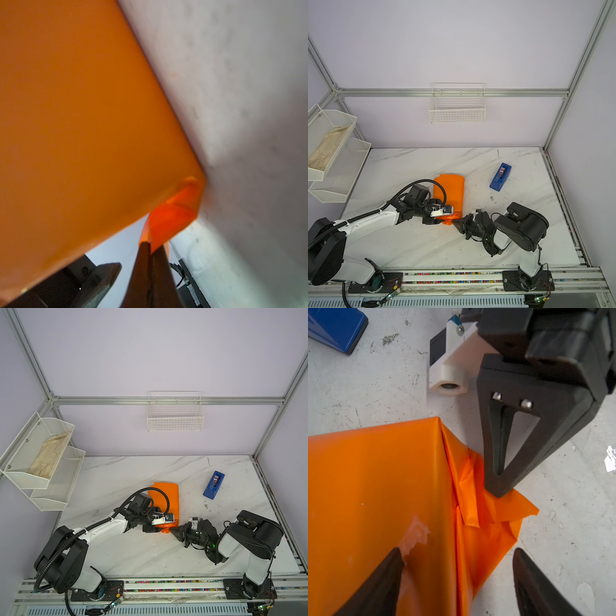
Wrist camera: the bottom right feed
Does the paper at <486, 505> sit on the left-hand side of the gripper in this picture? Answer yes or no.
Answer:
no
